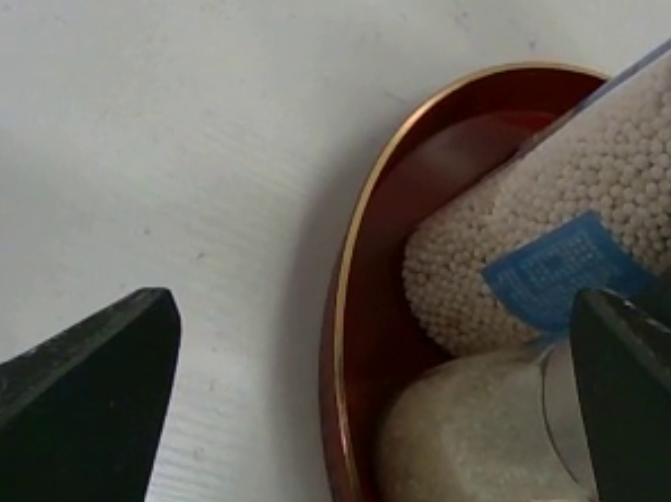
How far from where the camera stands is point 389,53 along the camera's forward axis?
36.0 cm

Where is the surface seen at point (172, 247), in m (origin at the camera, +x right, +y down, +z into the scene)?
(-0.050, -0.001, 0.278)

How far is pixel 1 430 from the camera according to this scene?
91 mm

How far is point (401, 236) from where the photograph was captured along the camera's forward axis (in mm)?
319

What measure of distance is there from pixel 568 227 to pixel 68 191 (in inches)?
5.78

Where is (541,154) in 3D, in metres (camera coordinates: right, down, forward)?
(0.062, -0.029, 0.261)

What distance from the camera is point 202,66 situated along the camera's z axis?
1.016 feet

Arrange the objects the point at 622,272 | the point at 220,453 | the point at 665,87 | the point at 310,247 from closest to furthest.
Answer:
the point at 665,87 → the point at 622,272 → the point at 220,453 → the point at 310,247

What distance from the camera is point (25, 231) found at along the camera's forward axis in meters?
0.256

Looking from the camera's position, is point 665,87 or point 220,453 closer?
point 665,87

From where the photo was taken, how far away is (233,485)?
0.259 m

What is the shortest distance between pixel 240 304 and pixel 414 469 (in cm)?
7.4

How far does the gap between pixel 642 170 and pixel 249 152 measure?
138mm

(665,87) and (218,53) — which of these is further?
(218,53)

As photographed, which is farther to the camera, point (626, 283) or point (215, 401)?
point (215, 401)

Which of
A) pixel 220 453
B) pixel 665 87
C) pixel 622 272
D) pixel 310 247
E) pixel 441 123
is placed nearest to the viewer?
pixel 665 87

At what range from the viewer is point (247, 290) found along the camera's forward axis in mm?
285

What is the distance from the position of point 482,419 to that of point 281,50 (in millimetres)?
160

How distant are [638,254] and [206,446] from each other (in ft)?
0.437

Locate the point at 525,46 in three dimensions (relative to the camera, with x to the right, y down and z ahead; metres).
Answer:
(0.090, -0.097, 0.409)

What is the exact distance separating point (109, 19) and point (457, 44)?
0.156m

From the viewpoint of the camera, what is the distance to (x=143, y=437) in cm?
13.6

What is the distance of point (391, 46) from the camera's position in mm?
362
